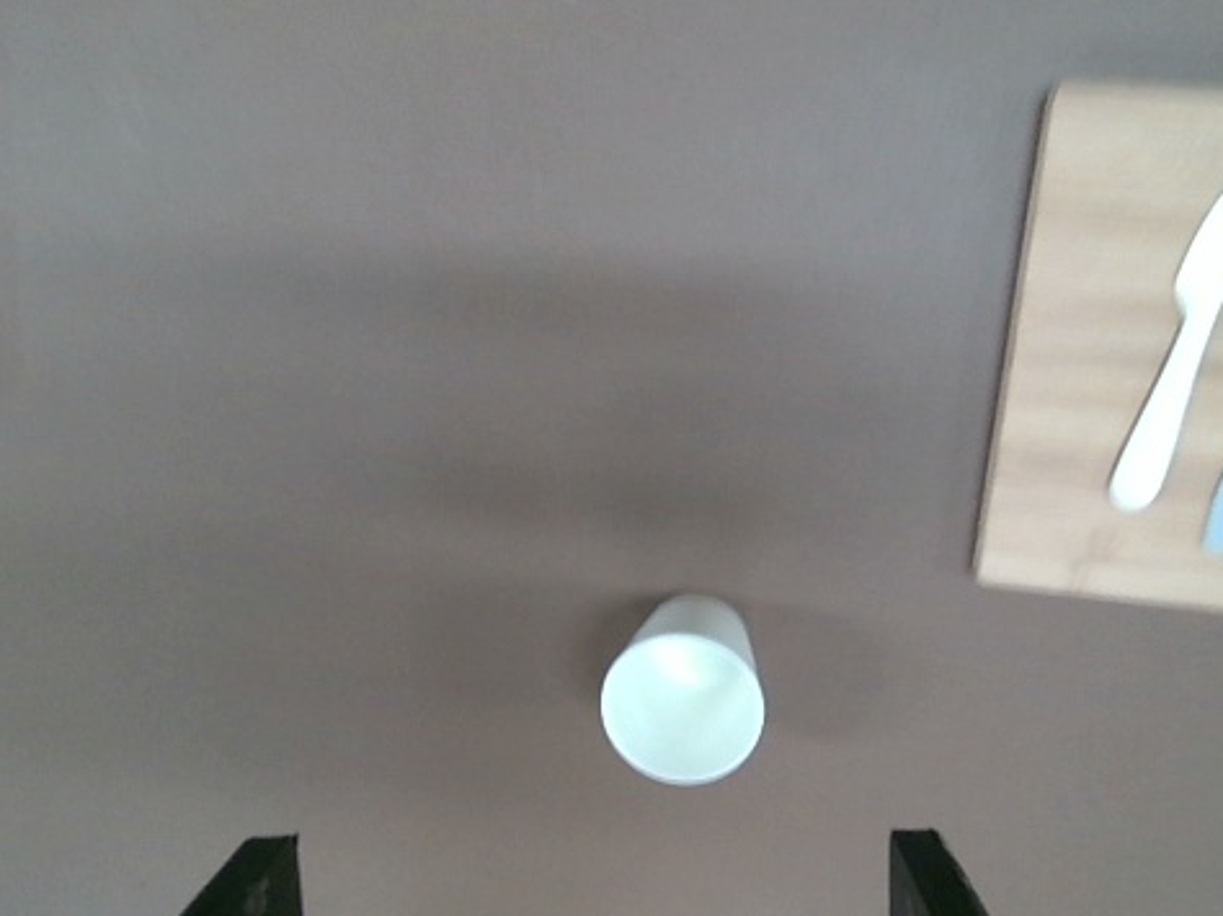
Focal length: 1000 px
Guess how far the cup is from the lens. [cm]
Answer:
About 47.6 centimetres.
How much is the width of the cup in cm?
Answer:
About 7.3 centimetres.
